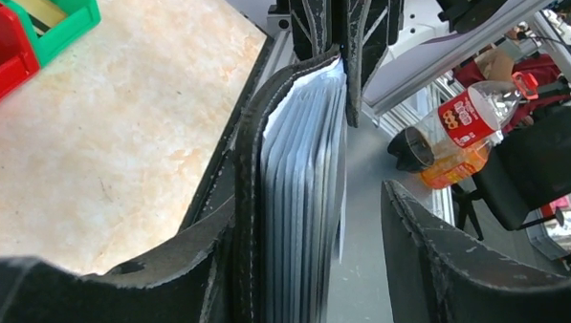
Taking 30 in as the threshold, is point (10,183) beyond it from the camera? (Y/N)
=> N
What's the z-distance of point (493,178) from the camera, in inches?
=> 95.1 in or so.
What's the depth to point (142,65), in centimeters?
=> Depth: 60.0 cm.
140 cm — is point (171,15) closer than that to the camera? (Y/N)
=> Y
